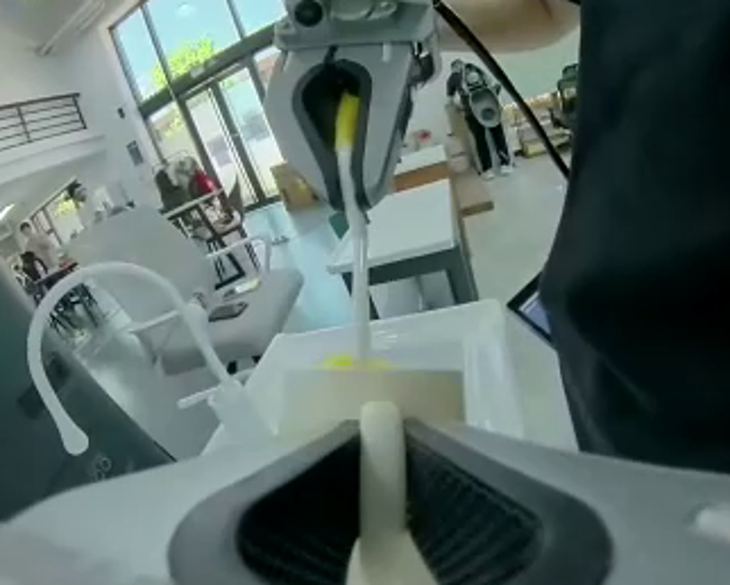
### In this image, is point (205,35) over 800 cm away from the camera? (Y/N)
N

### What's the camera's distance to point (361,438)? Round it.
11 cm

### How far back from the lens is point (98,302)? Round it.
385 cm

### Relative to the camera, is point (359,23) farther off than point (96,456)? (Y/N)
N

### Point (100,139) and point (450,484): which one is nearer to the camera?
Point (450,484)

